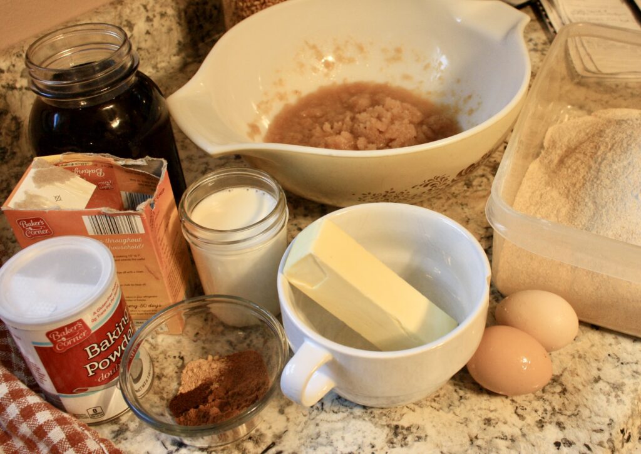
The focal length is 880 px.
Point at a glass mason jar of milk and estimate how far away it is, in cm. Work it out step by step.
Pixel: (236, 233)
Edges: (222, 168), (251, 300)
Span in pixels = √((251 − 222)² + (300 − 168)²) = 135 px
Real span ≈ 9.2 cm
Depth = focal length × real span / span in pixels = 880 × 9.2 / 135 = 60.0 cm
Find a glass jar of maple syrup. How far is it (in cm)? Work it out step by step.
Pixel: (97, 99)
Edges: (33, 43), (184, 184)
Span in pixels = √((184 − 33)² + (184 − 43)²) = 207 px
Real span ≈ 13.7 cm
Depth = focal length × real span / span in pixels = 880 × 13.7 / 207 = 58.2 cm
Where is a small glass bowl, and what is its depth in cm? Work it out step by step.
Pixel: (194, 344)
Edges: (129, 405), (272, 315)
Span in pixels = √((272 − 129)² + (405 − 315)²) = 169 px
Real span ≈ 11.4 cm
Depth = focal length × real span / span in pixels = 880 × 11.4 / 169 = 59.4 cm
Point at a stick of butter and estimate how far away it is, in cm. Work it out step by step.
Pixel: (362, 290)
Edges: (293, 242), (435, 339)
Span in pixels = √((435 − 293)² + (339 − 242)²) = 172 px
Real span ≈ 10.6 cm
Depth = focal length × real span / span in pixels = 880 × 10.6 / 172 = 54.2 cm
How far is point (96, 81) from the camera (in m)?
0.57
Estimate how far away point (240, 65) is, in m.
0.73
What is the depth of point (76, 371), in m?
0.53
